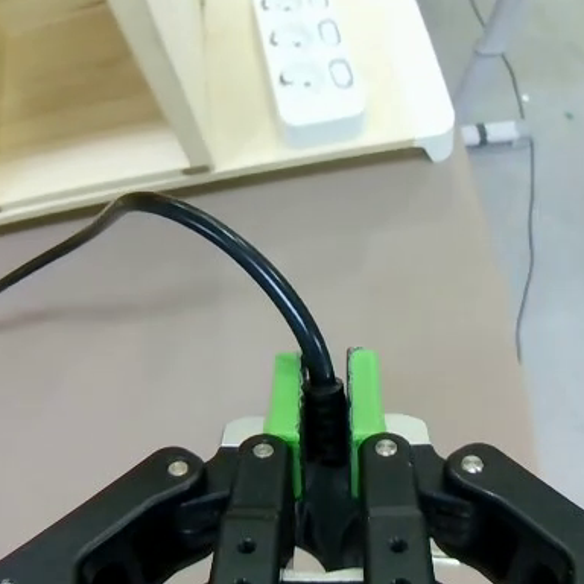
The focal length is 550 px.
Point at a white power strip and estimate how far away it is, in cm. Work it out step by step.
Position in the image: (317, 87)
Endpoints: (265, 57), (342, 39)
Size in pixels = √((342 - 265)² + (57 - 39)²) = 79 px
Actual size ≈ 6.6 cm
Distance from the camera = focal length · actual size / size in pixels = 550 · 6.6 / 79 = 45.9 cm
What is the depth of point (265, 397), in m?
0.45
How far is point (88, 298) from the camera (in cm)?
46.6
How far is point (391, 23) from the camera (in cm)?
49.0
